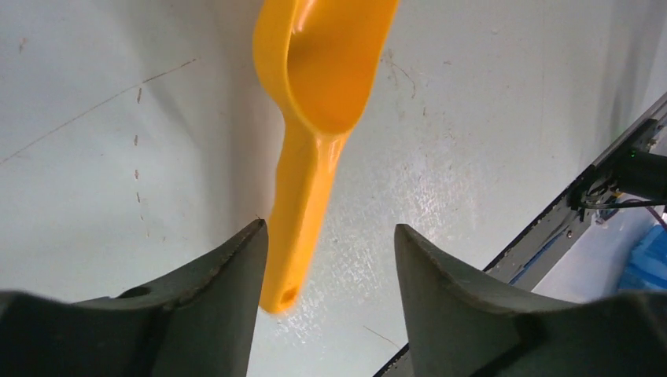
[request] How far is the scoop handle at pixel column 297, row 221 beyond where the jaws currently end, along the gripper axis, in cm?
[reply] approx. 0.8 centimetres
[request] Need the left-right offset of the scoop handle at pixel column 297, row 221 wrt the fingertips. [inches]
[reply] left by 0.6 inches
